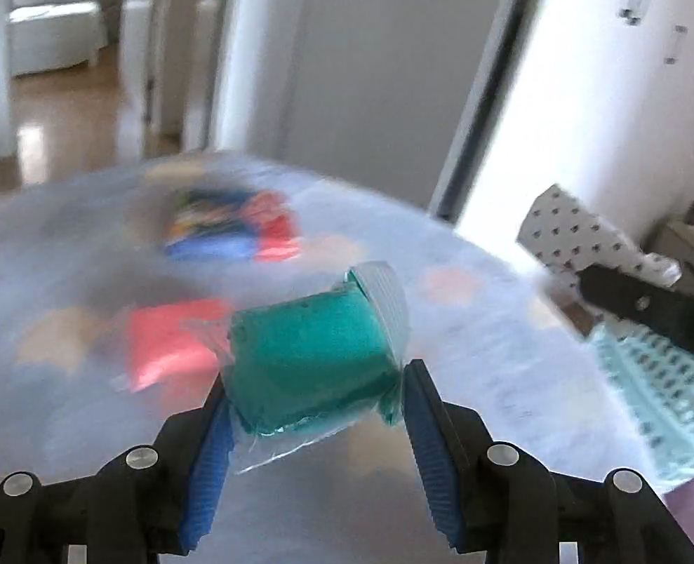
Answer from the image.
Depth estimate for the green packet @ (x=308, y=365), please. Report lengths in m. Maybe 0.112 m.
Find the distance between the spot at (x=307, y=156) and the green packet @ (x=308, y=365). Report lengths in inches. About 38.7 in, straight-line.
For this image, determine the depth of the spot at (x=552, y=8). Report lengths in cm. The camera is 48.3 cm from the spot at (x=552, y=8).
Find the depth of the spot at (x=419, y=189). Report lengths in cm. Roughly 73.2 cm.
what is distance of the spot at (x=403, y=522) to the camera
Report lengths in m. Estimated at 0.189 m.
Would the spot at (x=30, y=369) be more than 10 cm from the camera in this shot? Yep
